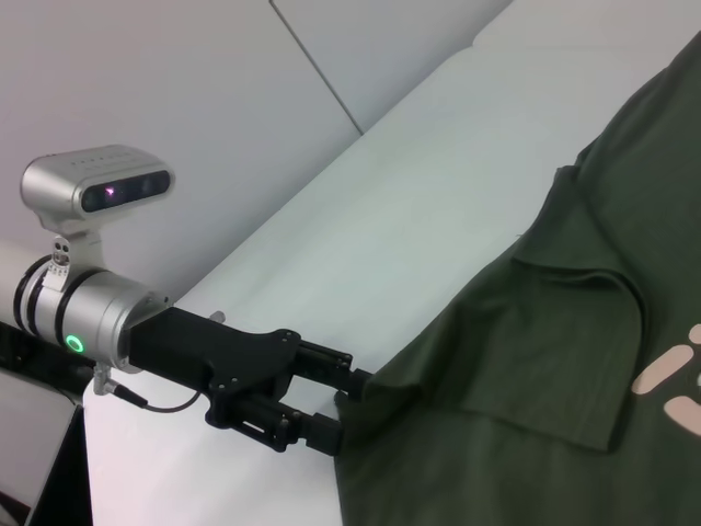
Q: What is the depth value of the point at x=173, y=71? Reply in plain English.
A: From the look of it, the point at x=173, y=71 is 69.1 centimeters from the camera.
Q: Please compare the point at x=289, y=68 and the point at x=420, y=389 and say which is nearer to the camera. Reply in plain English.
A: Looking at the point at x=289, y=68 and the point at x=420, y=389, the camera sits closer to the point at x=420, y=389.
Q: Which object has the greater depth, the point at x=518, y=143 or the point at x=502, y=323? Reply in plain English.
A: Of the point at x=518, y=143 and the point at x=502, y=323, the more remote from the camera is the point at x=518, y=143.
Q: closest to cam between the point at x=470, y=270 and the point at x=318, y=433? Reply in plain English.
A: Measured from the camera, the closer of the point at x=470, y=270 and the point at x=318, y=433 is the point at x=318, y=433.
